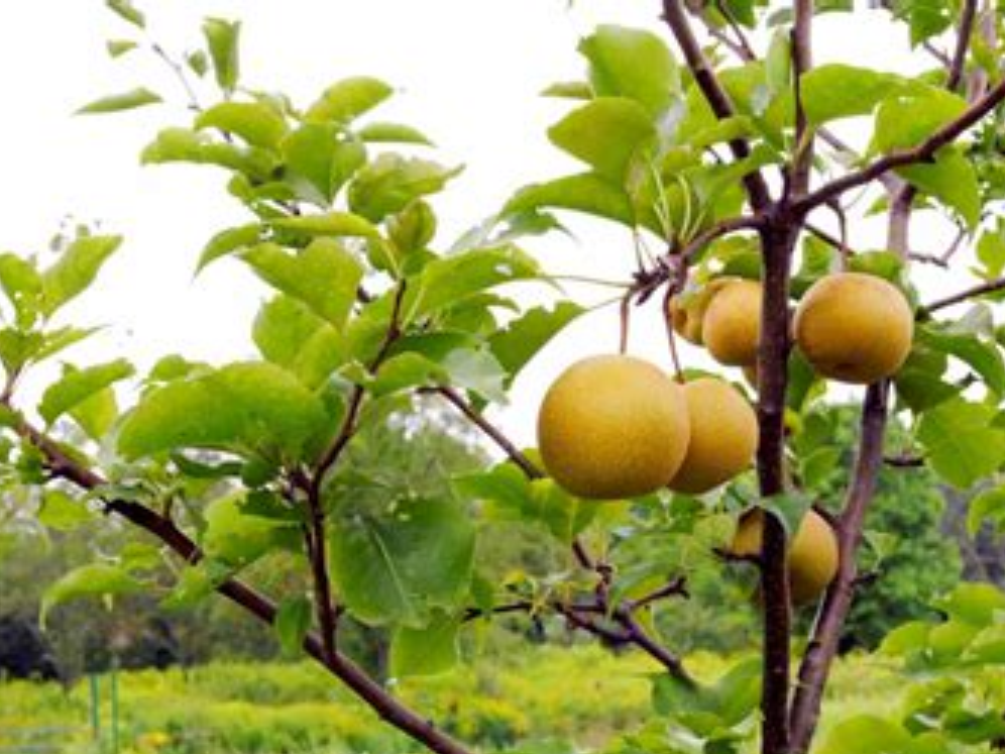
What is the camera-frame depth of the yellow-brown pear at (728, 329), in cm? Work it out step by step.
Opposite edges: (733, 279), (733, 367)
Real size parallel to the image plane ≈ 5.3 cm
Size in the image = 367 - 279 = 88 px
Focal length ≈ 1560 px
Distance from the camera = focal length × real size / size in the image = 1560 × 5.3 / 88 = 94.0 cm
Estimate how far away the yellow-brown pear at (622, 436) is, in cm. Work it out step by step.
Opposite edges: (536, 426), (689, 426)
Real size parallel to the image plane ≈ 7.2 cm
Size in the image = 689 - 536 = 153 px
Distance from the camera = focal length × real size / size in the image = 1560 × 7.2 / 153 = 73.4 cm
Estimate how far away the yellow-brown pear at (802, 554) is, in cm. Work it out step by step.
Opposite edges: (729, 550), (840, 550)
Real size parallel to the image plane ≈ 7.4 cm
Size in the image = 840 - 729 = 111 px
Distance from the camera = focal length × real size / size in the image = 1560 × 7.4 / 111 = 104.0 cm
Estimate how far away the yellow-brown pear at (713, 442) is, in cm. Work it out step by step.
Opposite edges: (704, 376), (704, 494)
Real size parallel to the image plane ≈ 6.1 cm
Size in the image = 494 - 376 = 118 px
Distance from the camera = focal length × real size / size in the image = 1560 × 6.1 / 118 = 80.6 cm
